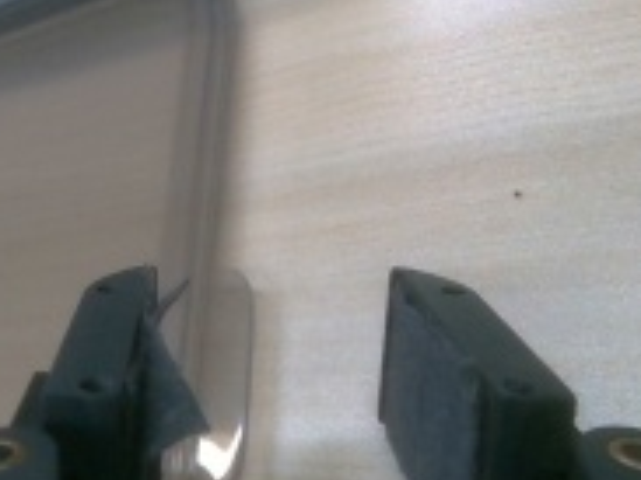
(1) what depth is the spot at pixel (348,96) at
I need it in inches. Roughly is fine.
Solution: About 6 in.
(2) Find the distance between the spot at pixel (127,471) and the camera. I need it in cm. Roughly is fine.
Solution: About 7 cm.
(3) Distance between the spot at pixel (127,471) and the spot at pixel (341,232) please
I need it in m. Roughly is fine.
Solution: About 0.08 m.
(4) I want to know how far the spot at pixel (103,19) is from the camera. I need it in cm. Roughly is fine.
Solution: About 20 cm.
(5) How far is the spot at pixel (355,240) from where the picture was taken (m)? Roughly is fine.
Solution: About 0.15 m.
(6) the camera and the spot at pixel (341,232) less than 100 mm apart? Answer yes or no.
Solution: No.
